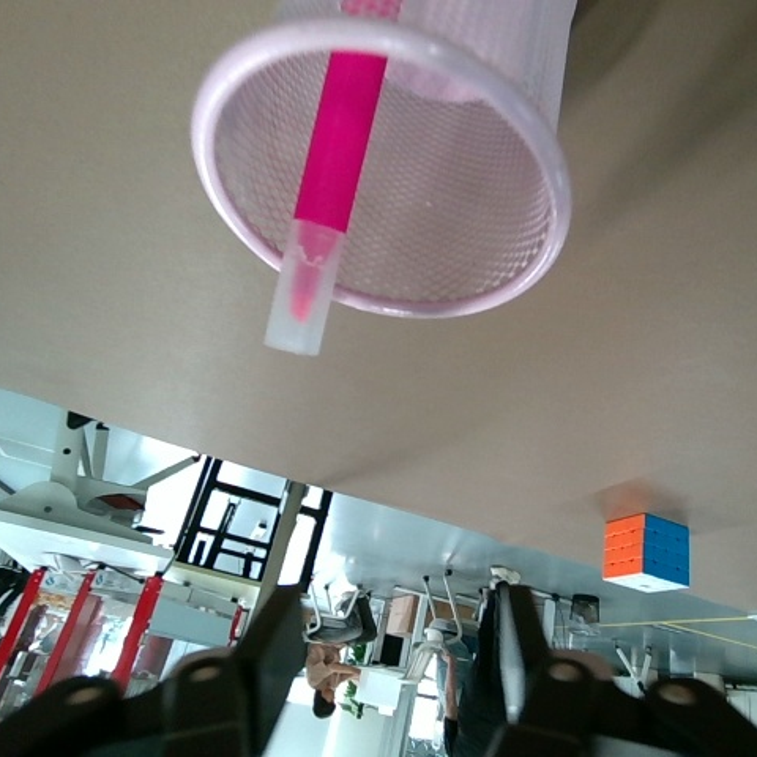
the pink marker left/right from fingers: 1.5 cm left.
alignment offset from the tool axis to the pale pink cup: 0.6 cm left / 13.0 cm up.
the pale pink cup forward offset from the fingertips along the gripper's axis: 3.9 cm.
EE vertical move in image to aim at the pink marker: Up.
